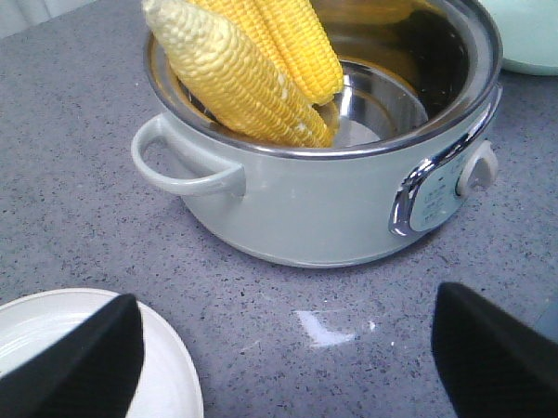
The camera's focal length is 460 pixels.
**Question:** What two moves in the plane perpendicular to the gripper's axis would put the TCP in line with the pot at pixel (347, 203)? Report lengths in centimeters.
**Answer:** Right: 3.8 cm / down: 2.9 cm.

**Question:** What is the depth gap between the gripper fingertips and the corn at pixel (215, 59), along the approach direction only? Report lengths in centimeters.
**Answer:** ~12.9 cm.

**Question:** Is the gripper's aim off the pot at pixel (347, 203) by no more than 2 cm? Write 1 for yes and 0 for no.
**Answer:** 0

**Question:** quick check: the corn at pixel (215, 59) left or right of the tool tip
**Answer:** Left.

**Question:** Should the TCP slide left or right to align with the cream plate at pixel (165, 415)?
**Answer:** Left.

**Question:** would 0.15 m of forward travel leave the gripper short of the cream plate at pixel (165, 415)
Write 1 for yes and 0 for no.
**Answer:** 0

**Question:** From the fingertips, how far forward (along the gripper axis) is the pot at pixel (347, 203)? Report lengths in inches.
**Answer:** ~5.9 in.

